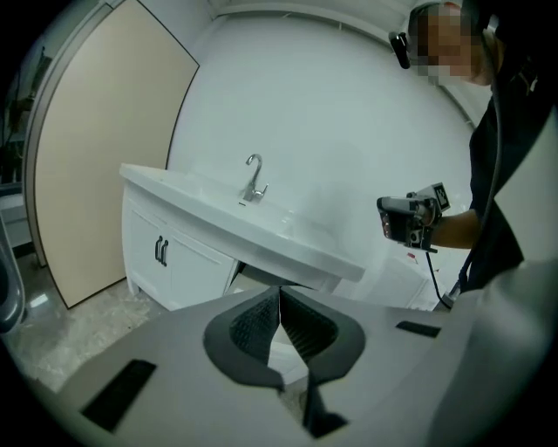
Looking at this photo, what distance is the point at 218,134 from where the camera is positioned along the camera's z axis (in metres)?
0.761

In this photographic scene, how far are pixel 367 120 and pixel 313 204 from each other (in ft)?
2.360

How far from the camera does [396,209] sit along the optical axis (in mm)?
199

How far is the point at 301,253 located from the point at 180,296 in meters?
0.549

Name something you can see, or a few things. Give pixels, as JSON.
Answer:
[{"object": "tall beige door panel", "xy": [96, 175]}]

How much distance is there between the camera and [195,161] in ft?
2.641

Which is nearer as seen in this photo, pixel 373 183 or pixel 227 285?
pixel 227 285

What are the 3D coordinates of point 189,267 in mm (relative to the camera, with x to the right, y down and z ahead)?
(-326, 163, 406)

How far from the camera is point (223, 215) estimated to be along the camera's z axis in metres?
0.329

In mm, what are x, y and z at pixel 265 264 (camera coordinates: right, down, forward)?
(-43, 127, 380)

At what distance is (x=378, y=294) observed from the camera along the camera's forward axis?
88.7cm

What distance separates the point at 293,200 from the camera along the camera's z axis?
0.811 m

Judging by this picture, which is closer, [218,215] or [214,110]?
[218,215]

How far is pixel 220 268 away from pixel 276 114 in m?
0.928

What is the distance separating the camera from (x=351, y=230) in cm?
81.4

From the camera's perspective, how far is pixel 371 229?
80.1 centimetres

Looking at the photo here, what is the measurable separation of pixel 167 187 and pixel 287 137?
0.711 metres
